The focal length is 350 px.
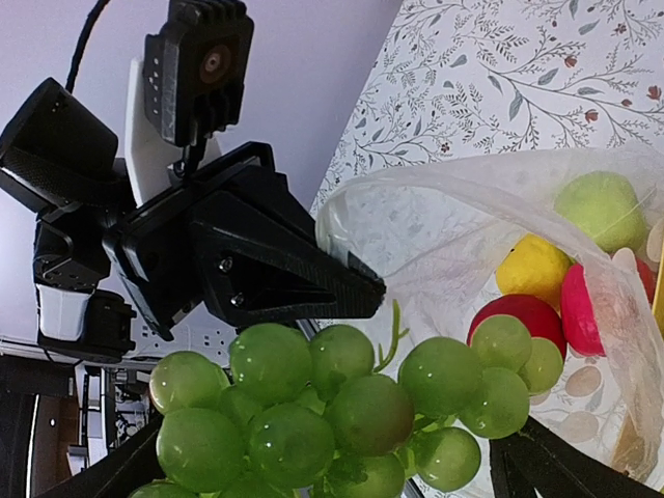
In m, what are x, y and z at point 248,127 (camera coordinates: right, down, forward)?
(-0.163, -0.229, 0.637)

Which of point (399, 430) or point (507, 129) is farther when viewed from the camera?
point (507, 129)

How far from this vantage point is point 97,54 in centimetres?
44.3

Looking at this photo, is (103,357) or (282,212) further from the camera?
(103,357)

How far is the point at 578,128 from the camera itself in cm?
28.7

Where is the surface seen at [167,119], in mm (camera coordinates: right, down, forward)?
(-59, -45, 111)

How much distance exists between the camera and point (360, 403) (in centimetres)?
7.5

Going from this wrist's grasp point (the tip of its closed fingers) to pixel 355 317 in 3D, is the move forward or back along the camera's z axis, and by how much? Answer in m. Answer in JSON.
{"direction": "forward", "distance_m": 0.044}

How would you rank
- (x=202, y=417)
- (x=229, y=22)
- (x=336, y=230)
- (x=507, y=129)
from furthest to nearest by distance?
(x=507, y=129) > (x=336, y=230) > (x=229, y=22) > (x=202, y=417)

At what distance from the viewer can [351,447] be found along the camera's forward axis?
73 mm

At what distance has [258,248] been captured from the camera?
13.1 cm

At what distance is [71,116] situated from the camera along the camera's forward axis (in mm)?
140

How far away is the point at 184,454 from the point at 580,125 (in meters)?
0.398

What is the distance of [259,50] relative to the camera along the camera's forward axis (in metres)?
0.572

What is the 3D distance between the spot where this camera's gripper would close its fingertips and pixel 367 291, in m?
0.052

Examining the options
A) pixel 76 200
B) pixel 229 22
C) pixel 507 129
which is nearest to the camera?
pixel 229 22

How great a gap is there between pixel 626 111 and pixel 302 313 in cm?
34.7

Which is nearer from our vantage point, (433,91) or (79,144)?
(79,144)

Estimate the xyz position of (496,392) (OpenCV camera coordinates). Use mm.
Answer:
(40, 36, 75)

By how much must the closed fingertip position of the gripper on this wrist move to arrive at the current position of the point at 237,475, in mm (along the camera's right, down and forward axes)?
(-23, 0, -26)

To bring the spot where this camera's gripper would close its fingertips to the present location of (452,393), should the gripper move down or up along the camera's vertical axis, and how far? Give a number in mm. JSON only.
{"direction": "up", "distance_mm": 17}

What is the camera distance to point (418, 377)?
0.266ft

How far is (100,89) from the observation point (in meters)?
0.475

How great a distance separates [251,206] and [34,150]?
118mm

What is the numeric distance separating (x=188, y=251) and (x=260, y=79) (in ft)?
1.839

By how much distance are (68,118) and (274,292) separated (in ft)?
0.460

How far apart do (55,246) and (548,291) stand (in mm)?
366
